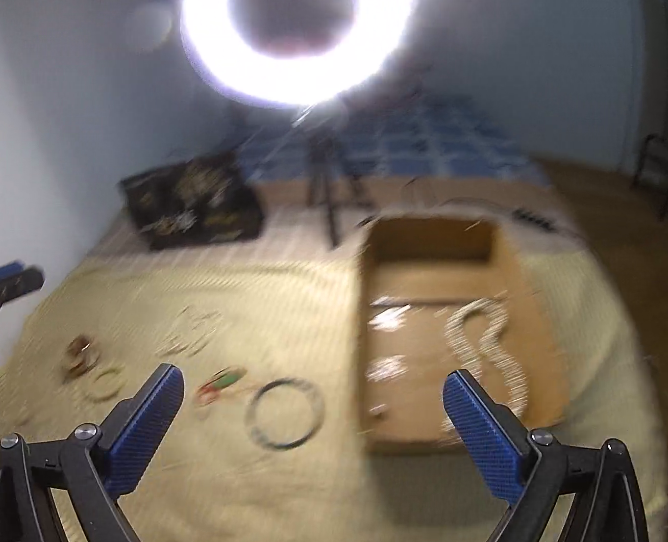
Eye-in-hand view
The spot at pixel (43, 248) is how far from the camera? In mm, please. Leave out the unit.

429

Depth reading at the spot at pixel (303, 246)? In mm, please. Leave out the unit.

466

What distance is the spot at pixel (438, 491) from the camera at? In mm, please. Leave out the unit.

200

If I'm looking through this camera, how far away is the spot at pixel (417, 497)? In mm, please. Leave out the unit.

199

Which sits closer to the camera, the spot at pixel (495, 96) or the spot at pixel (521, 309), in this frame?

spot at pixel (521, 309)

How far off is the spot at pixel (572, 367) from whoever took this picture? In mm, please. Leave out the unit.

253

